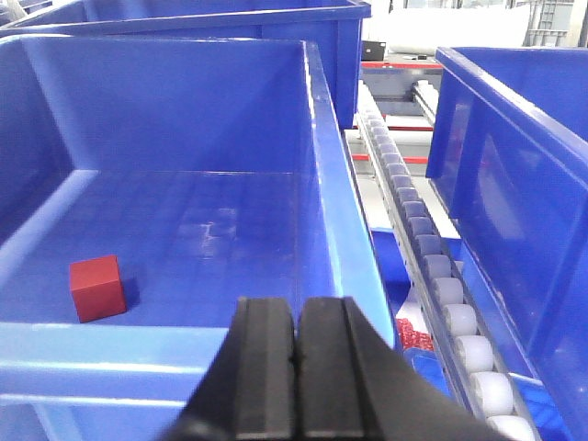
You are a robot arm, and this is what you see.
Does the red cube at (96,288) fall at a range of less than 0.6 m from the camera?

yes

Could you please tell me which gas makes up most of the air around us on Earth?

Nitrogen makes up most of the air, at about 78 percent.

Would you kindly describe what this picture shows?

A dark gripper is held over an open blue bin with a small red block inside, with more blue bins and a roller track nearby.

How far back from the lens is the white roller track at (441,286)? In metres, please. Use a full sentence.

From where the picture was taken, the white roller track at (441,286) is about 0.427 m away.

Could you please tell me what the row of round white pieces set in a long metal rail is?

It looks like a roller track, with white wheels lined up along a metal rail.

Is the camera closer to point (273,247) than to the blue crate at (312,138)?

no

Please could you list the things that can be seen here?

There are several blue bins, a red block, white rollers in metal rails, and a dark gripper.

